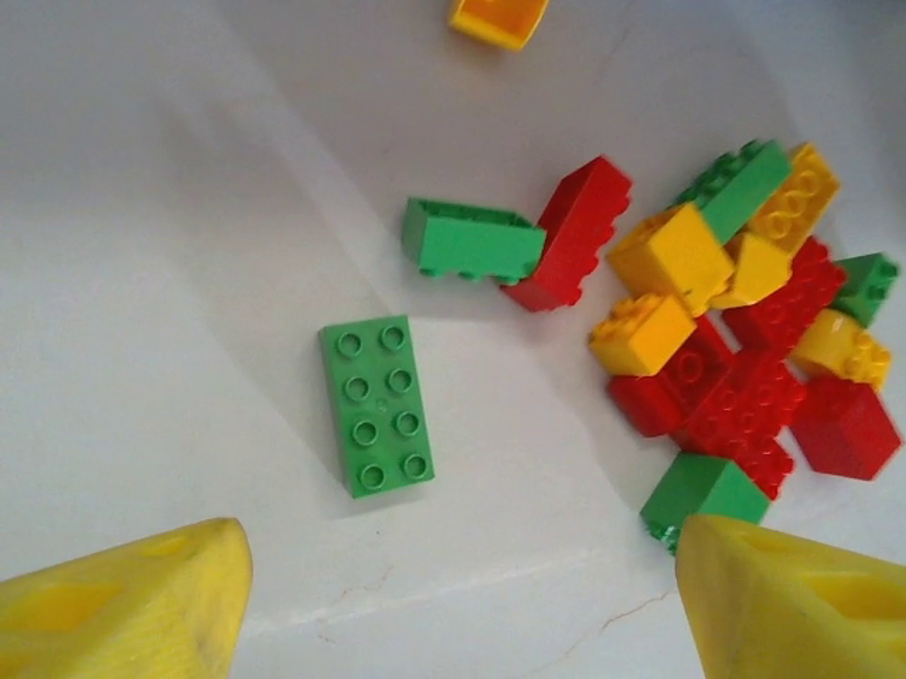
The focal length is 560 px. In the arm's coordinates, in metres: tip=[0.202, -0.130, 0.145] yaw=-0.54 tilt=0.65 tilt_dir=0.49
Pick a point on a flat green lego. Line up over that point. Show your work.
Flat green lego: pixel (375, 405)
Where the gripper would land: (347, 466)
Offset right in the picture ~ 0.010 m
Offset up in the picture ~ 0.021 m
Picture right, in the arm's axes = (cos(yaw), sin(yaw)) = (cos(-0.54), sin(-0.54)) = (0.858, -0.514)
Picture up, in the arm's axes = (-sin(yaw), cos(yaw)) = (0.514, 0.858)
Move = offset right * picture right + offset up * picture up = 0.010 * (0.858, -0.514) + 0.021 * (0.514, 0.858) = (0.019, 0.013) m
Goal = tip + move = (0.202, -0.130) + (0.019, 0.013) = (0.221, -0.117) m
Distance to move = sqrt(0.019**2 + 0.013**2) = 0.023 m
Lined up before the move (within 0.02 m)? 0.023 >= 0.02, so no
